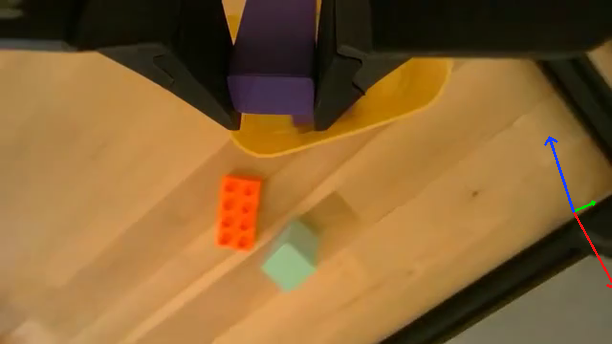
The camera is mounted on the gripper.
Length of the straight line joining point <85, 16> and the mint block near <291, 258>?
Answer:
0.23 m
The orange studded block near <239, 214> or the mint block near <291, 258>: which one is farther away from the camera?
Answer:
The orange studded block
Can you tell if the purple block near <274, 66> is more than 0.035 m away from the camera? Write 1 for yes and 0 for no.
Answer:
1
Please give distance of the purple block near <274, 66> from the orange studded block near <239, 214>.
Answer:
0.22 m
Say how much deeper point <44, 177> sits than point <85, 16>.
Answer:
0.27 m
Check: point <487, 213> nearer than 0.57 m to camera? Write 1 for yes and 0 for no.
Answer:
1
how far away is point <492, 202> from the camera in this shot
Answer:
0.27 m
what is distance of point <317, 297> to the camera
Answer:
0.31 m
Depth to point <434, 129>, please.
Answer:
0.26 m
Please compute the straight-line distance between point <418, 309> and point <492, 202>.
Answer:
0.12 m
